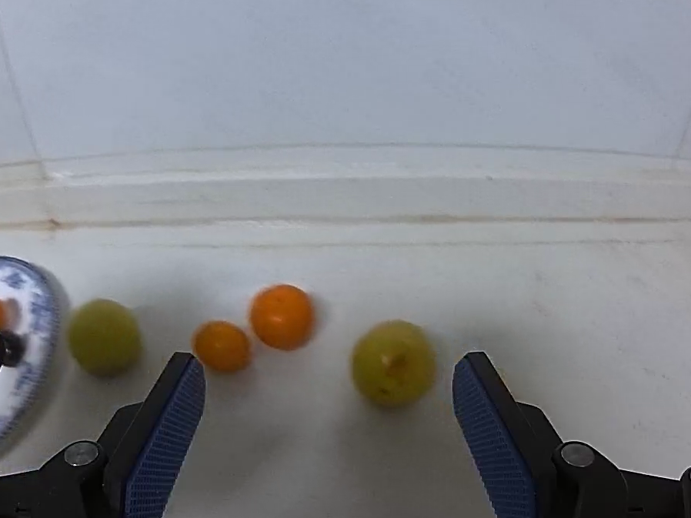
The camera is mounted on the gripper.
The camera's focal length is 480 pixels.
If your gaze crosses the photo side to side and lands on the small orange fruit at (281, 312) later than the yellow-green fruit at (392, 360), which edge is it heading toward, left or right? Left.
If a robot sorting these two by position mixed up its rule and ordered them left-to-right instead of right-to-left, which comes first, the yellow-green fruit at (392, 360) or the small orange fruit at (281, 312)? The small orange fruit.
